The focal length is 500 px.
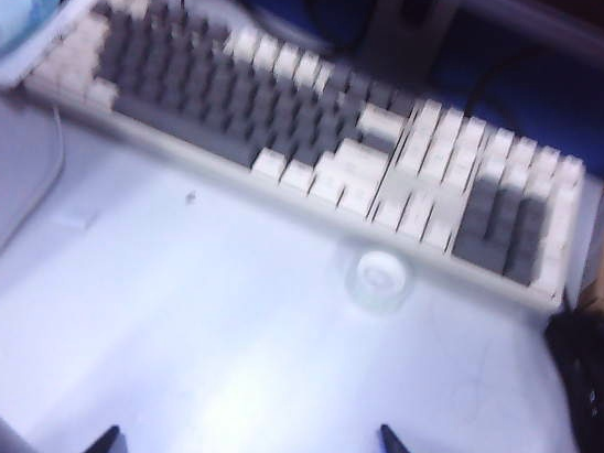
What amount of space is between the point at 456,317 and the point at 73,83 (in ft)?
1.131

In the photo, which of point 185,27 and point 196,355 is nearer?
point 196,355

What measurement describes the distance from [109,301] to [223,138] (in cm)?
14.6

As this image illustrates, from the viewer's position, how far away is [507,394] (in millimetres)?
350

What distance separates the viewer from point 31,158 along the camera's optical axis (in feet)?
1.259

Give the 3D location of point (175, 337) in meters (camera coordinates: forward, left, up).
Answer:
(0.328, 0.083, -0.073)

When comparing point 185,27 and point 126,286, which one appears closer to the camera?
point 126,286

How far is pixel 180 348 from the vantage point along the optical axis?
32.4 cm

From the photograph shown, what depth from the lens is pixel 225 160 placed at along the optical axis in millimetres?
382

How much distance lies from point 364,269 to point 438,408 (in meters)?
0.106

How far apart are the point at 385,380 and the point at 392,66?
0.940 ft

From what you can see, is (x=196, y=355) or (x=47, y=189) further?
(x=47, y=189)

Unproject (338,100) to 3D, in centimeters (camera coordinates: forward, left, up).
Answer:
(42.0, -3.1, 10.5)

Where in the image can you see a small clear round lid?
(379,278)

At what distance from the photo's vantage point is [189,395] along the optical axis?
30.9 centimetres

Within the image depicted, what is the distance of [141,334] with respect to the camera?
1.066ft

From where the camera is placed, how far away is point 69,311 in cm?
32.4

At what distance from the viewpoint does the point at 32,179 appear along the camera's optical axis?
374 millimetres
